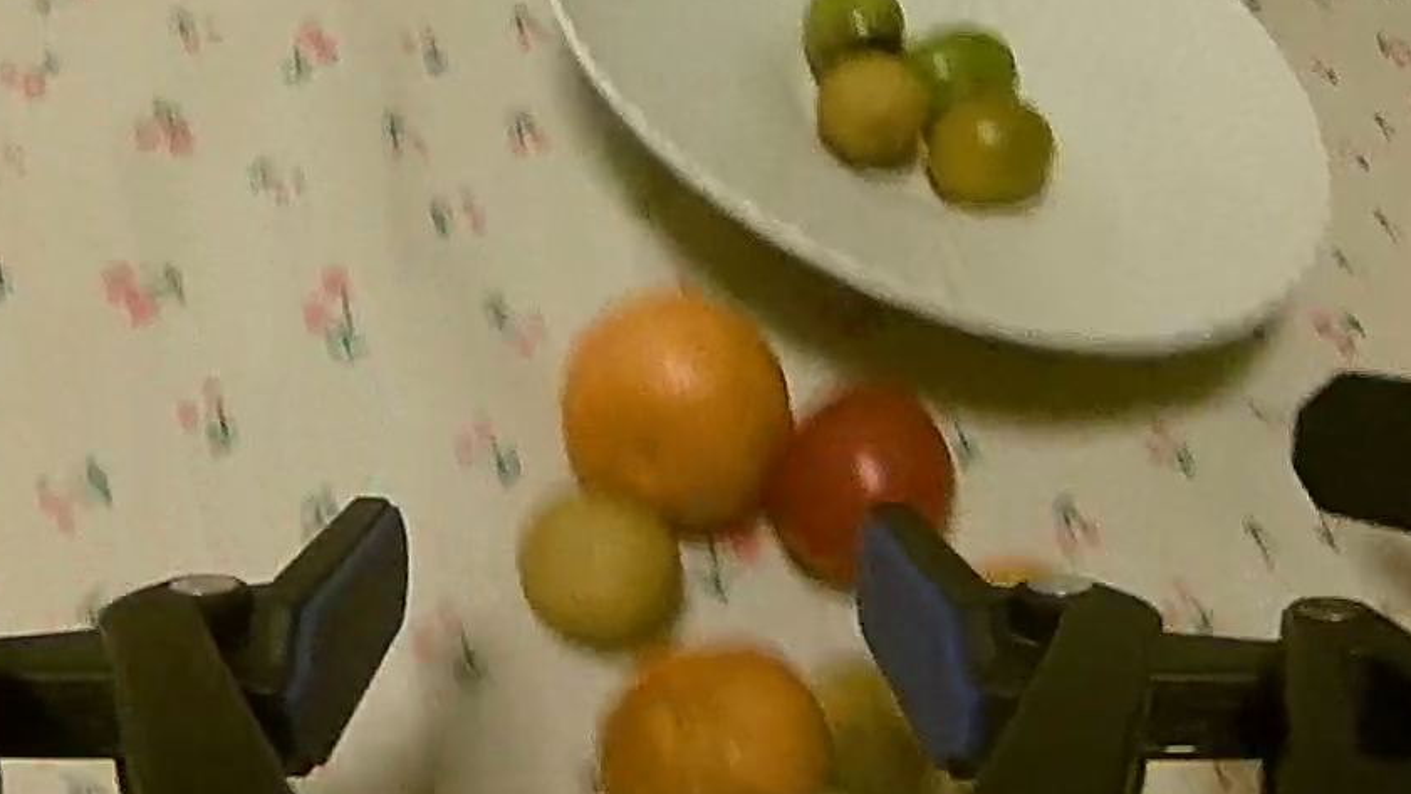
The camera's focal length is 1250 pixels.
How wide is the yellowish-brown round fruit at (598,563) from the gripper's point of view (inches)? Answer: About 1.1 in.
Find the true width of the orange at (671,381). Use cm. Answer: About 4.0 cm.
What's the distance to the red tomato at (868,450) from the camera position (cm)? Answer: About 21.9 cm.
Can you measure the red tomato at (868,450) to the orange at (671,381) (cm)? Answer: About 3.8 cm.
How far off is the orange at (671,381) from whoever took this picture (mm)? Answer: About 213 mm.
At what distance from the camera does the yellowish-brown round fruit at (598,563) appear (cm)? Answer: About 20.1 cm.
